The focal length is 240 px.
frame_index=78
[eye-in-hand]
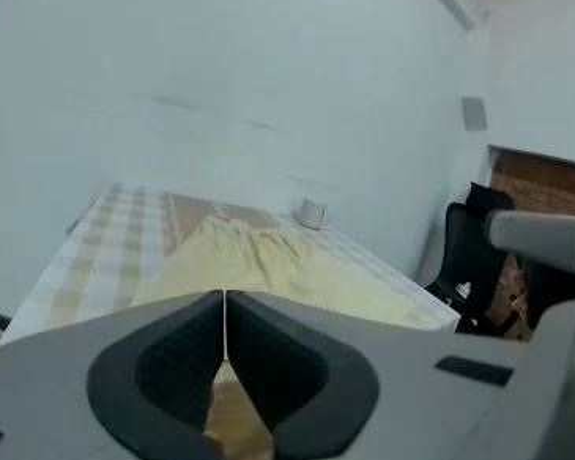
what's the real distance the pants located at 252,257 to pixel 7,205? 30.4 inches
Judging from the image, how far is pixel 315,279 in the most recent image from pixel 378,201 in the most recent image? 30.4 inches
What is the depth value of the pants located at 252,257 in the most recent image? 18.7 inches
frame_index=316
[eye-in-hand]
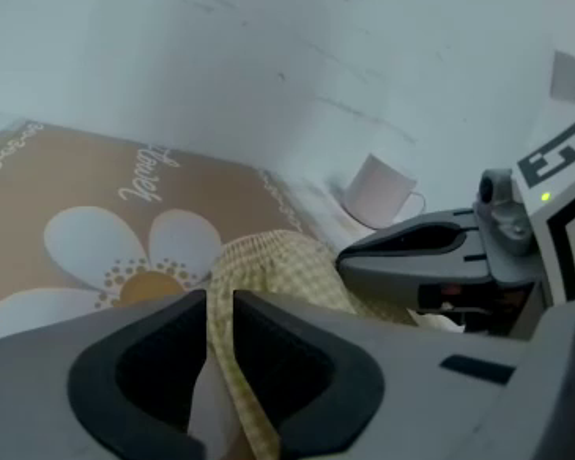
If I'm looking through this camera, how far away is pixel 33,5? 3.2 inches
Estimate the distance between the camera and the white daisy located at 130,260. 5.3 inches
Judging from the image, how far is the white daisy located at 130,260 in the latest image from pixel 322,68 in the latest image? 13.0 inches
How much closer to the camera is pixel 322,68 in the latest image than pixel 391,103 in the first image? 25.8 inches
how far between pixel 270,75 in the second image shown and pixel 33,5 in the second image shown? 12.0 inches
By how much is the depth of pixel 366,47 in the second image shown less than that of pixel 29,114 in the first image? 2.0 inches
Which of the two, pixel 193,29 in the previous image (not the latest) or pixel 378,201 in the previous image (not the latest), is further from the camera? pixel 378,201 in the previous image (not the latest)
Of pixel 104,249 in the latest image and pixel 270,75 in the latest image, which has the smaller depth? pixel 104,249 in the latest image
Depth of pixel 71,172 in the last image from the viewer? 6.0 inches
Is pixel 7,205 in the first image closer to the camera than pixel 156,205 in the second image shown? nope
